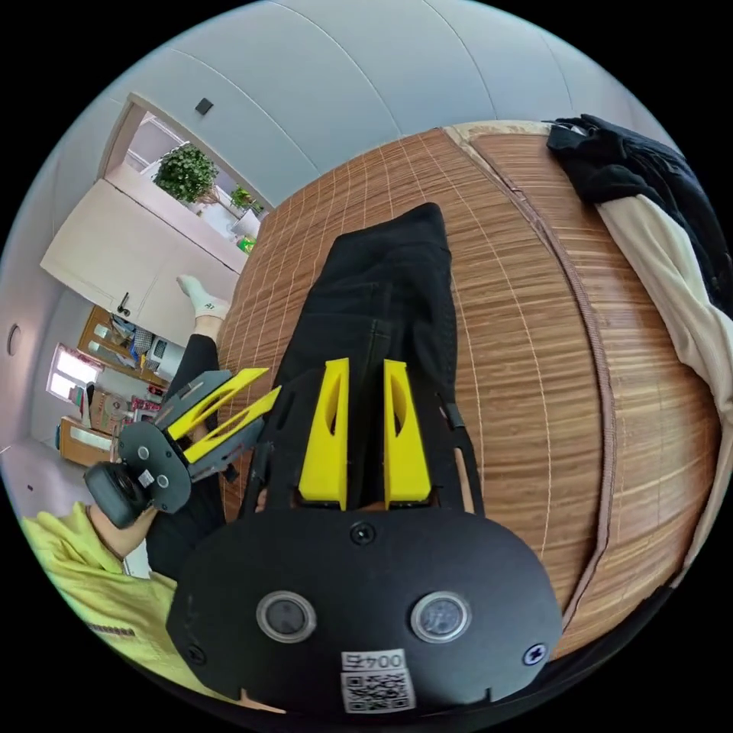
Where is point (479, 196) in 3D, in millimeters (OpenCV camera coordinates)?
(184, -293, 256)

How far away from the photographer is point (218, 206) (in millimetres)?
1846

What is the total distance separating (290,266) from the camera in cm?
45.0

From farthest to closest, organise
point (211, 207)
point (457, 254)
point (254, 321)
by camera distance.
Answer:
1. point (211, 207)
2. point (254, 321)
3. point (457, 254)

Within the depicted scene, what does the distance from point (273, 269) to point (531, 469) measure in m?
0.63

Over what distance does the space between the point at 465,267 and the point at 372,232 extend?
0.15 m

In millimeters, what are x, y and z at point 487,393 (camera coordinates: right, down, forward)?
(113, 21, 185)

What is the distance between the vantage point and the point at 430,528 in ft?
0.15

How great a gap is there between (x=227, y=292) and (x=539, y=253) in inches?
94.69

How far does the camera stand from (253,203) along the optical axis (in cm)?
215.8

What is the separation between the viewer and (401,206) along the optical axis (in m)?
0.34

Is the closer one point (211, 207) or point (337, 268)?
point (337, 268)

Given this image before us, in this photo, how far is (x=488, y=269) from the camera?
0.715 feet

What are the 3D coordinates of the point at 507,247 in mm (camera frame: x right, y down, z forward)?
(177, -158, 212)

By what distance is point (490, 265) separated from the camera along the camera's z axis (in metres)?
0.22

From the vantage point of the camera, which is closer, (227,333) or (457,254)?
(457,254)

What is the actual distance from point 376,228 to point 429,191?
16.5 centimetres

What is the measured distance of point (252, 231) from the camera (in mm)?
2039

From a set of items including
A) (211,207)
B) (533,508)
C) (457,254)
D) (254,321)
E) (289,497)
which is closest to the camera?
(289,497)

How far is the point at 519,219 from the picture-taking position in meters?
0.21

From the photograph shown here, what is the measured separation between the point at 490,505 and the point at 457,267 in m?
0.27

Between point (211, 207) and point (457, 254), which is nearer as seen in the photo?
point (457, 254)

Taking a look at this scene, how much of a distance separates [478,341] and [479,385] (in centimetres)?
4.7
